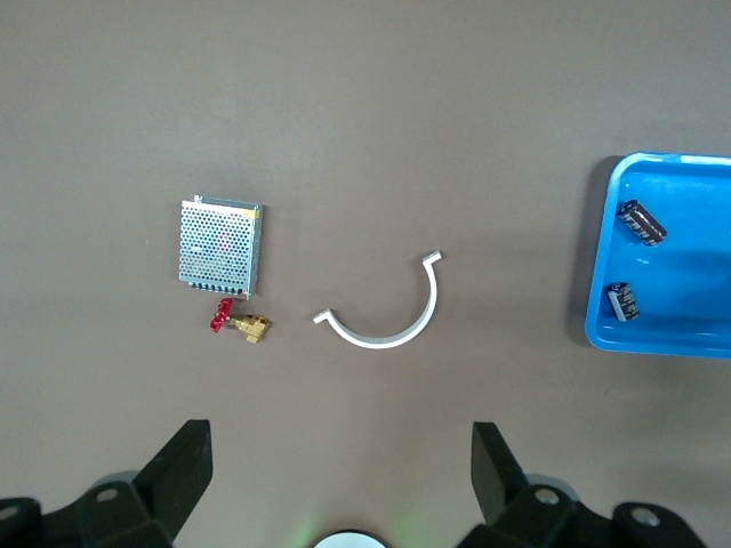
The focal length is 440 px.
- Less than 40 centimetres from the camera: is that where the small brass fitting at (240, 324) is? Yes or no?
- No.
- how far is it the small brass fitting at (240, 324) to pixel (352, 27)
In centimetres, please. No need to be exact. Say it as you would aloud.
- Forty-two centimetres.
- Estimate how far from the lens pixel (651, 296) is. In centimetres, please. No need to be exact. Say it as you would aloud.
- Sixty-one centimetres.
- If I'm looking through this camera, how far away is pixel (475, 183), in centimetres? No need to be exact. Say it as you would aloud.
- Fifty-nine centimetres.
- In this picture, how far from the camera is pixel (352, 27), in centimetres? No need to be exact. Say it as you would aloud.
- Fifty-six centimetres.
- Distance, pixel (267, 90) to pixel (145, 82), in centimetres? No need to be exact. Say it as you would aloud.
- Seventeen centimetres.
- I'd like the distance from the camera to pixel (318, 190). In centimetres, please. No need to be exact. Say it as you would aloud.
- Sixty-one centimetres.
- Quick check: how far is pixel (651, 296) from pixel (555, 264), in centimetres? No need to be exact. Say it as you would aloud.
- Fourteen centimetres.
